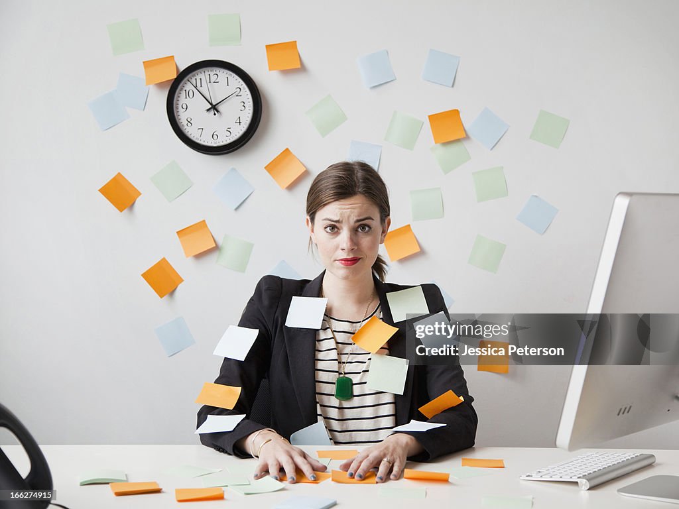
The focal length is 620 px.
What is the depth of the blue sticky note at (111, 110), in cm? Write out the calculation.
Opposite edges: (101, 95), (116, 125)
True span ~ 11.2 cm
Span in the image = sqrt((116 - 101)**2 + (125 - 95)**2) = 34 px
Distance from the camera = focal length * true span / span in the image = 620 * 11.2 / 34 = 204.2 cm
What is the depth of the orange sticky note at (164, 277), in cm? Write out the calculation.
Opposite edges: (152, 265), (173, 291)
True span ~ 11.4 cm
Span in the image = sqrt((173 - 152)**2 + (291 - 265)**2) = 33 px
Distance from the camera = focal length * true span / span in the image = 620 * 11.4 / 33 = 214.2 cm
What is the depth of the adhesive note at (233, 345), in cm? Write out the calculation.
Opposite edges: (213, 354), (258, 330)
True span ~ 12.7 cm
Span in the image = sqrt((258 - 213)**2 + (354 - 330)**2) = 51 px
Distance from the camera = focal length * true span / span in the image = 620 * 12.7 / 51 = 154.4 cm
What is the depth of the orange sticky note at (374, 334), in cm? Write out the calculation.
Opposite edges: (385, 322), (361, 349)
True span ~ 8.9 cm
Span in the image = sqrt((385 - 361)**2 + (349 - 322)**2) = 36 px
Distance from the camera = focal length * true span / span in the image = 620 * 8.9 / 36 = 153.3 cm
